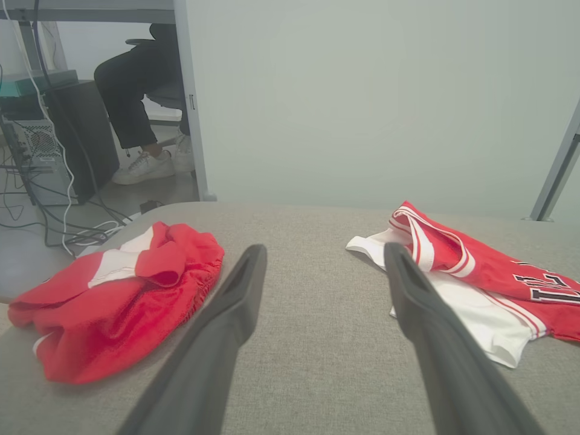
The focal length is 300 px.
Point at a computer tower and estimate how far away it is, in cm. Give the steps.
Location: (74, 104)
Endpoints: (46, 91), (74, 204)
Size in the image = sqrt((74 - 46)**2 + (204 - 91)**2) = 116 px
True size ~ 45.3 cm
Depth = focal length * true size / size in the image = 300 * 45.3 / 116 = 117.2 cm
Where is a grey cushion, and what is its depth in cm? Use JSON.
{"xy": [328, 376], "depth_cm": 25.4}
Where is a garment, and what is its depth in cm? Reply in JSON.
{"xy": [109, 307], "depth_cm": 23.5}
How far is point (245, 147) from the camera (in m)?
0.816
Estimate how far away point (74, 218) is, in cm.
119.9
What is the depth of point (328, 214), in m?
0.521
